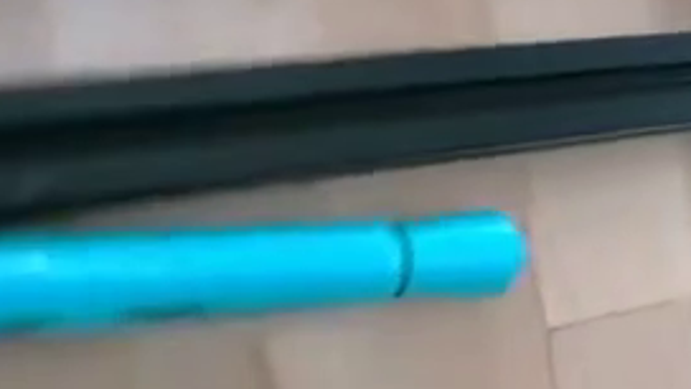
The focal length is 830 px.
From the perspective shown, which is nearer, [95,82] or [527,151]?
[95,82]

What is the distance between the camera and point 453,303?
0.18 metres

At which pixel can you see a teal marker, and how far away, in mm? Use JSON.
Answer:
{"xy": [184, 278], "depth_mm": 144}

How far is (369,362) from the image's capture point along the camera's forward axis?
0.559 ft

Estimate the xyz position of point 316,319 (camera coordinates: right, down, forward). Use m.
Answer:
(-0.006, 0.026, 0.168)

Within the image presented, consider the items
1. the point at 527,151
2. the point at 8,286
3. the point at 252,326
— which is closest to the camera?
the point at 8,286

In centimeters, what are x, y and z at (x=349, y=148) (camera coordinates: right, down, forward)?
(0.1, -0.8, 15.7)

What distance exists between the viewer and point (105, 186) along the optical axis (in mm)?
140

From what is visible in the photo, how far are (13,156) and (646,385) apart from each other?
5.85 inches

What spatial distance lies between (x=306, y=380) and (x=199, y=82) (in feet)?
0.20

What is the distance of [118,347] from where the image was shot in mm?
154

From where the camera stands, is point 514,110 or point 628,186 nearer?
point 514,110

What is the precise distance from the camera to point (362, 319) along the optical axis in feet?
0.56

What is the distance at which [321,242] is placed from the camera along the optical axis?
0.506 feet

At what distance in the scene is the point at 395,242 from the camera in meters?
0.16

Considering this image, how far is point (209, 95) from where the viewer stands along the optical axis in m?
0.15

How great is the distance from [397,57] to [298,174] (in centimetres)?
2.9

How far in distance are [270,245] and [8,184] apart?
1.75 inches
